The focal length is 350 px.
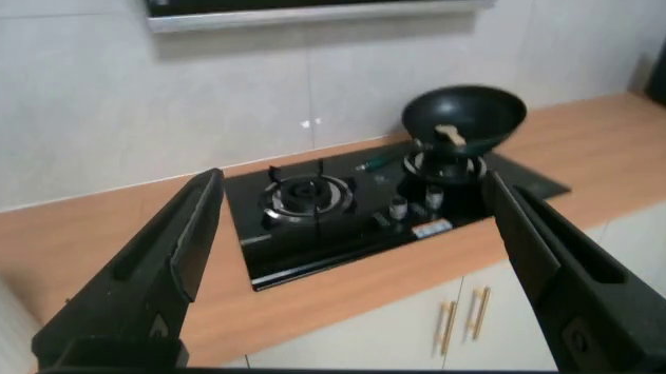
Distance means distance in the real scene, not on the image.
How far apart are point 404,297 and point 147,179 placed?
68.6 cm

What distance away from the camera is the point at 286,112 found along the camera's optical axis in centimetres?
89.4

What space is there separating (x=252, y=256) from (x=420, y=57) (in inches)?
27.41

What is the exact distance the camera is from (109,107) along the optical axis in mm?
749

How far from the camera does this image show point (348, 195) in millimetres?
763

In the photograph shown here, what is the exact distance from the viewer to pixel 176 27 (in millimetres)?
639

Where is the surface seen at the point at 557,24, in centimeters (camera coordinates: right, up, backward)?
(67.0, 48.5, -102.9)

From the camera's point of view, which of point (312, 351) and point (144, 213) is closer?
point (312, 351)

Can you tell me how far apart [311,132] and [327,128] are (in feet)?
0.153

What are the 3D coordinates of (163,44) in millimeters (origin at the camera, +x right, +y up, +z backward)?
(-357, 299, -718)

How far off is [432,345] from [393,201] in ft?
0.952

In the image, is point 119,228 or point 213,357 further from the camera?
point 119,228

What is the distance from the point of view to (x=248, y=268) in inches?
23.39

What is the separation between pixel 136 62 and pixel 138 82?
0.043 metres

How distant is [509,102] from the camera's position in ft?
2.529

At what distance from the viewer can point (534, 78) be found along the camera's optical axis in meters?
1.114

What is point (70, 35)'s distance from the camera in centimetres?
65.9

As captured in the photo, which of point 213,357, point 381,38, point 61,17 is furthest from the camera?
point 381,38

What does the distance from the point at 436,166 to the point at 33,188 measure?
910 millimetres

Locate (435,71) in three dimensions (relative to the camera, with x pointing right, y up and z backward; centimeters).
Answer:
(28.8, 32.8, -97.6)

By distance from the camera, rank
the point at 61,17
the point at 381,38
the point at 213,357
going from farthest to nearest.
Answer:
the point at 381,38, the point at 61,17, the point at 213,357

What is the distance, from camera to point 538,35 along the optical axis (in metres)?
1.031
